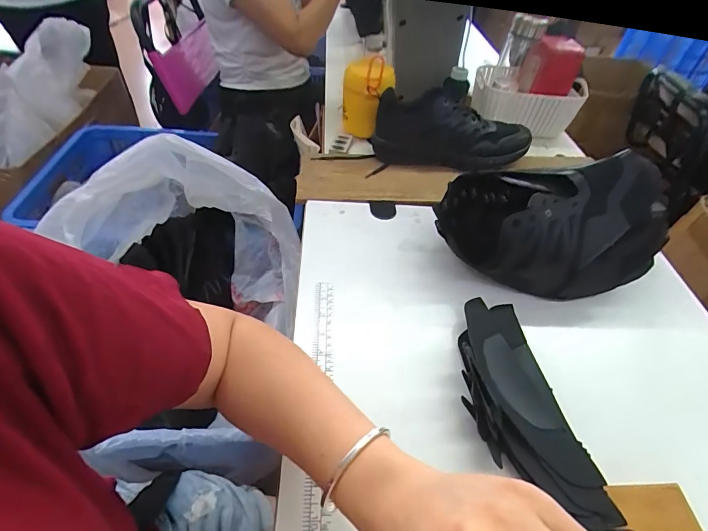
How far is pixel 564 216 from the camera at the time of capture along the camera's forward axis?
0.448 m

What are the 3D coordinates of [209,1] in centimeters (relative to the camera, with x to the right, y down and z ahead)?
(-35.1, -64.0, 94.6)

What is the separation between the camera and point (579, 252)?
1.483ft

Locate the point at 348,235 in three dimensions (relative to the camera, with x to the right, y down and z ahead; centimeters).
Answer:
(-0.8, -4.4, 56.4)

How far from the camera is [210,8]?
977 millimetres

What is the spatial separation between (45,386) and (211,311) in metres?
0.158

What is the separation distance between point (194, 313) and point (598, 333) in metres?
0.446

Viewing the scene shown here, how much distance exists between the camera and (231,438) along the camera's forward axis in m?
0.529

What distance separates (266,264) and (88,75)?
3.205 ft

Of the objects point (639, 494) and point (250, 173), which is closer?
point (639, 494)

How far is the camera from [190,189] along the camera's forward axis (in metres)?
0.689

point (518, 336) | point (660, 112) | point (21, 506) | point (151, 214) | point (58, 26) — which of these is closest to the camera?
point (21, 506)

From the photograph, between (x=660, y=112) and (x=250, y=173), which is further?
(x=660, y=112)

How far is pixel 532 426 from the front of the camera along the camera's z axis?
0.356 metres

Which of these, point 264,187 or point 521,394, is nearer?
point 521,394

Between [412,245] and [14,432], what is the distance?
442mm

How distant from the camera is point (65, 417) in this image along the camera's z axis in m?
0.210

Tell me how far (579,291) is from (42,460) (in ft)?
1.729

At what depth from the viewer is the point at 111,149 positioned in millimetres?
1019

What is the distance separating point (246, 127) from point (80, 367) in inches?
30.47

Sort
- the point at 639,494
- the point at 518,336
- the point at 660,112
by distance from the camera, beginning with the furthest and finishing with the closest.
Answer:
1. the point at 660,112
2. the point at 518,336
3. the point at 639,494

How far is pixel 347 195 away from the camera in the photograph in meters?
0.604

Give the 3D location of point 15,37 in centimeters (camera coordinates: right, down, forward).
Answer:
(-94.5, -63.7, 109.1)
